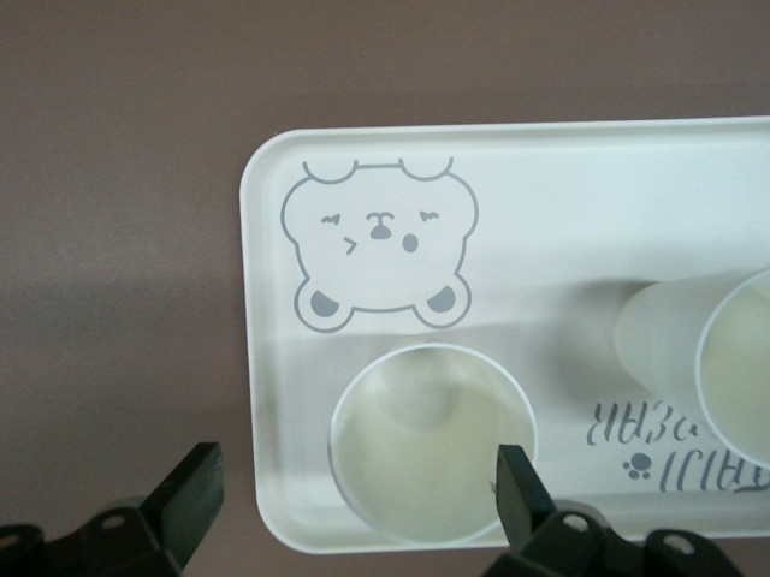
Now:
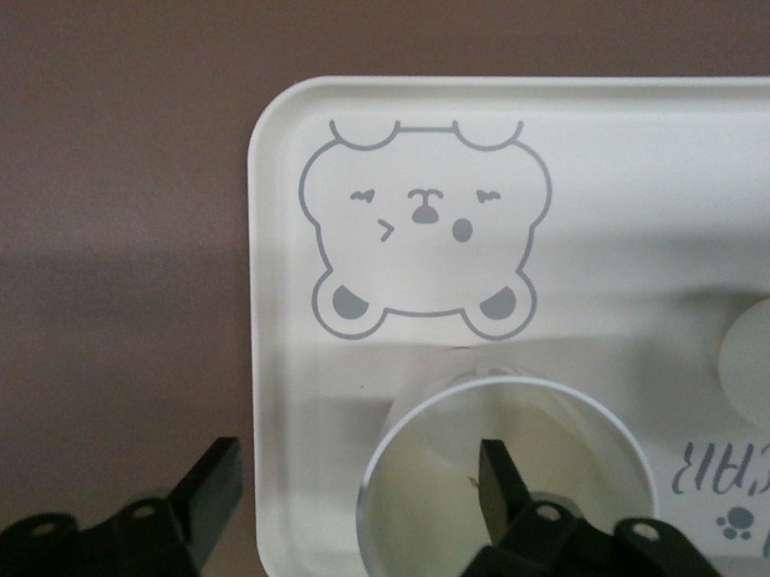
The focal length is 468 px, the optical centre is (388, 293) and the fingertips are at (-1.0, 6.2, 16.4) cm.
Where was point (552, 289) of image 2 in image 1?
[483, 286]
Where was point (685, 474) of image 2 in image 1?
[596, 429]
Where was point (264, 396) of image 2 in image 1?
[258, 380]
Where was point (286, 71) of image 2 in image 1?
[268, 124]
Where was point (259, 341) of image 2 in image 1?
[253, 338]
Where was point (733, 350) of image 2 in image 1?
[625, 328]
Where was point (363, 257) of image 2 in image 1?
[334, 268]
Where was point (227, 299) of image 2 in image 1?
[227, 306]
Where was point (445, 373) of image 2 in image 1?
[399, 355]
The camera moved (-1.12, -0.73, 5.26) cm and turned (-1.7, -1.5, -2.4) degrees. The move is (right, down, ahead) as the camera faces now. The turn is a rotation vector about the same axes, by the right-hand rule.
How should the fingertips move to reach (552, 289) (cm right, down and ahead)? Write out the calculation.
Match in image 1: (483, 286)
Lens distortion: small
Corrected for the turn = (483, 286) rotated by (1.7, 1.5, 2.4) degrees = (496, 276)
Shift in x = 496 - 552 = -56 px
Pixels from centre = 496 - 388 = 108 px
Depth = (focal length * move right - pixels from centre * move ahead) / shift = (468 * (-1.12) - 108 * 5.26) / (-56) = (-524.16 - 568.08) / (-56) = -1092.24 / (-56) = 19.5 cm
Right of the camera = (x - centre x) * depth / focal length = (552 - 388) * 19.5 / 468 = 6.8 cm
Down from the camera = (y - centre y) * depth / focal length = (289 - 293) * 19.5 / 468 = -0.2 cm
Offset = (right, down, depth) - fingertips = (6.8, -0.2, 19.5) - (-1.0, 6.2, 16.4) = (7.8, -6.4, 3.1) cm
Would the fingertips close on that exact spot? no
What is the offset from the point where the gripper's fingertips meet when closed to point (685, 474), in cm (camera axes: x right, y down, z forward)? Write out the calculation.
Match in image 1: (596, 429)
Lens distortion: small
Corrected for the turn = (596, 429) rotated by (1.7, 1.5, 2.4) degrees = (603, 424)
Shift in x = 603 - 685 = -82 px
Pixels from centre = 603 - 388 = 215 px
Depth = (focal length * move right - pixels from centre * move ahead) / shift = (468 * (-1.12) - 215 * 5.26) / (-82) = (-524.16 - 1130.9) / (-82) = -1655.06 / (-82) = 20.2 cm
Right of the camera ≈ 13.0 cm
Down from the camera ≈ 7.9 cm
Offset = (right, down, depth) - fingertips = (13.0, 7.9, 20.2) - (-1.0, 6.2, 16.4) = (14.0, 1.7, 3.8) cm
Would the fingertips close on that exact spot? no
